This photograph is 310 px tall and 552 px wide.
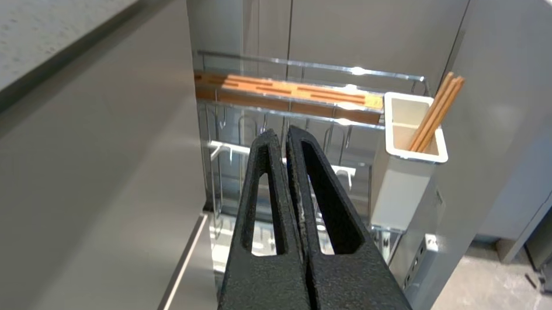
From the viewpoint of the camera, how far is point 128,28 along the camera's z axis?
304 millimetres

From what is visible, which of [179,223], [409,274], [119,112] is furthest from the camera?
[409,274]

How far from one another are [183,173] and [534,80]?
412 millimetres

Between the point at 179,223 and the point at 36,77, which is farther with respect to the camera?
the point at 179,223

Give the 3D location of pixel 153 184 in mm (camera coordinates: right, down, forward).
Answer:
(-132, 32, 397)

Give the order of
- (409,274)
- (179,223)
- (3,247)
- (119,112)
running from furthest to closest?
(409,274) → (179,223) → (119,112) → (3,247)

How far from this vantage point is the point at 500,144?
1.561 ft

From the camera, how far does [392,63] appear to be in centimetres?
76.8

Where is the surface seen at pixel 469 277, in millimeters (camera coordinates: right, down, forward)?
(471, 301, 958)

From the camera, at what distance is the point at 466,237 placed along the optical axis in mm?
543

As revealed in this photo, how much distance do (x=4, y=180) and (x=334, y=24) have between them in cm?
65.8

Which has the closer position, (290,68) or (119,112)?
(119,112)

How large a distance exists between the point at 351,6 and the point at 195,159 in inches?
16.67

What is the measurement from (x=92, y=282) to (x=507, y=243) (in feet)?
3.42

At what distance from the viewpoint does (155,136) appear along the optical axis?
0.38 m

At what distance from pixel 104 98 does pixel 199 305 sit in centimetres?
47.6

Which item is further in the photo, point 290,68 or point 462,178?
point 290,68

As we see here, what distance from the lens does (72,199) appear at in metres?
0.26

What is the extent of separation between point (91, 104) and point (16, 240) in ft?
0.34

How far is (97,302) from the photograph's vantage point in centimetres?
31.6

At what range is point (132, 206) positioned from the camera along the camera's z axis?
35.7 centimetres

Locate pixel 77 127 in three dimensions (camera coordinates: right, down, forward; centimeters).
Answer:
(-13.8, -1.9, 25.2)

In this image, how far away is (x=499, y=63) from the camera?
1.692 ft
